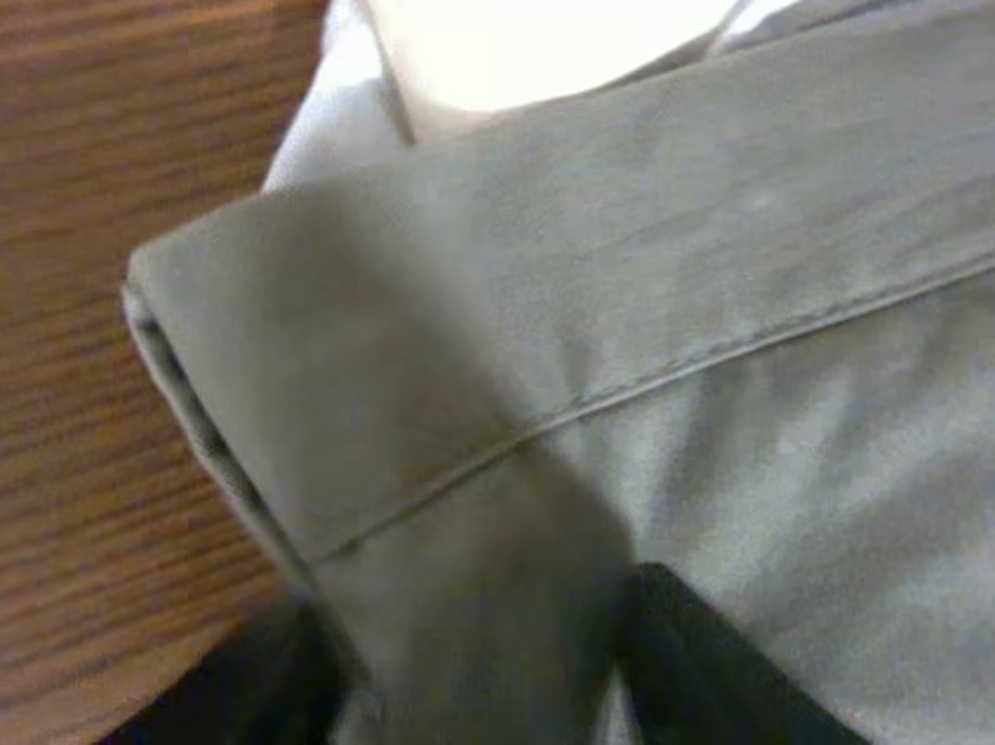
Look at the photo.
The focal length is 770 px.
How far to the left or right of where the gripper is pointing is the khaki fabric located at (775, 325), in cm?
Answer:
3.6 centimeters to the right
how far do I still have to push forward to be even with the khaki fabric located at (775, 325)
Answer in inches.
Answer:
0.6 inches
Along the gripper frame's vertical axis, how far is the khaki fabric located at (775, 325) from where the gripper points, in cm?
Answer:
3.1 centimeters up
